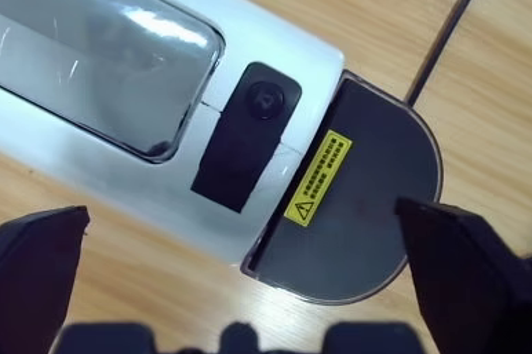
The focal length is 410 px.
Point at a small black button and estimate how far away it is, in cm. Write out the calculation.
Pixel: (263, 97)
Edges: (264, 81), (264, 119)
Size in pixels = 119 − 81 = 38 px
Physical size ≈ 1.2 cm
Depth = focal length × physical size ÷ size in pixels = 410 × 1.2 ÷ 38 = 12.9 cm
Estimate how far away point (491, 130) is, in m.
0.354
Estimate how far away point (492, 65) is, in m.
0.348
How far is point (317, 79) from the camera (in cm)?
13.9
